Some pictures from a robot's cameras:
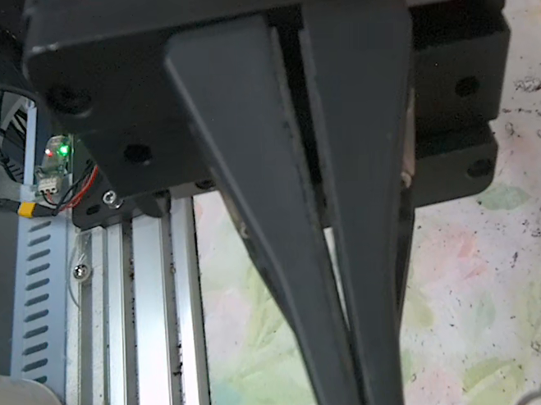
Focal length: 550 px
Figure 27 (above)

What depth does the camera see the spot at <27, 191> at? Maybe 18.6 in.
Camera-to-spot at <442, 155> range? I'd say 5.5 in.
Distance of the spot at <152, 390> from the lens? I'd say 14.2 in.
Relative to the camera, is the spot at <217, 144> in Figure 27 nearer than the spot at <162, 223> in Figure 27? Yes
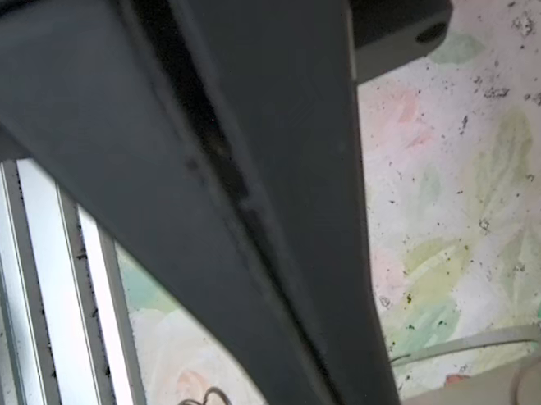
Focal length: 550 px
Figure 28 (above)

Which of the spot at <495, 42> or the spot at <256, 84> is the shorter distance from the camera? The spot at <256, 84> is nearer.
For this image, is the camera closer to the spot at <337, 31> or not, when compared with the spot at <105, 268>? Yes
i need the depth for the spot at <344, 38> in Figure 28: Looks like 2.7 in.
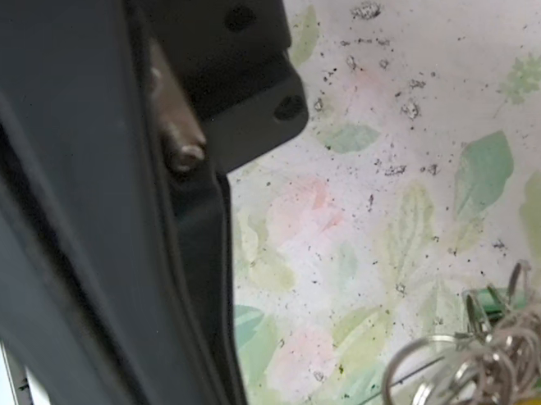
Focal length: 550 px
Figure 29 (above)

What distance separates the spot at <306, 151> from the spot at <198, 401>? They're about 10.3 in apart.
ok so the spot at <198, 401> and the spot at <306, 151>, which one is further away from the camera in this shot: That's the spot at <306, 151>.
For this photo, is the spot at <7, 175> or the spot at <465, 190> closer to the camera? The nearer one is the spot at <7, 175>.
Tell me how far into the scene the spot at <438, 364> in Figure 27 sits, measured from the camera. I'd say 11.6 in.
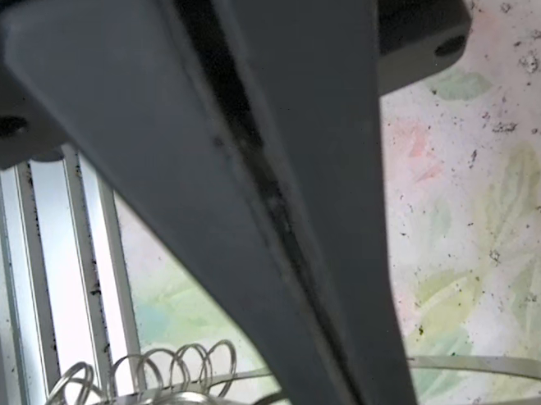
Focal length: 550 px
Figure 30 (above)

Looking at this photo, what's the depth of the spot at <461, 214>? Looks like 10.6 in.
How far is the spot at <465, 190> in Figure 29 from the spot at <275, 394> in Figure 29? Roughly 5.7 in.
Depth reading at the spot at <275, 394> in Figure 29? 11.7 in, roughly.
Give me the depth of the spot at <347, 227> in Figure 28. The depth is 2.9 in.
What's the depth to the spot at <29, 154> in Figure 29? About 3.2 in from the camera.
